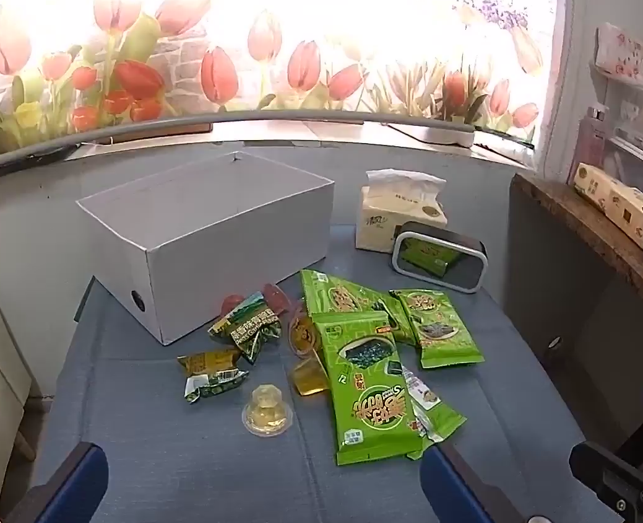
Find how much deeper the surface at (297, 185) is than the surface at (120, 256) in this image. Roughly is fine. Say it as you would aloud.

twenty centimetres

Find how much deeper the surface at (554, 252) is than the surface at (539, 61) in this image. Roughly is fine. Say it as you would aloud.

twenty-six centimetres

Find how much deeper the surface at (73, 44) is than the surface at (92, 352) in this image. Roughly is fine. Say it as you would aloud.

nine centimetres

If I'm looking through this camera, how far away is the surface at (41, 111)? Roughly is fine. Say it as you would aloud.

forty-eight centimetres

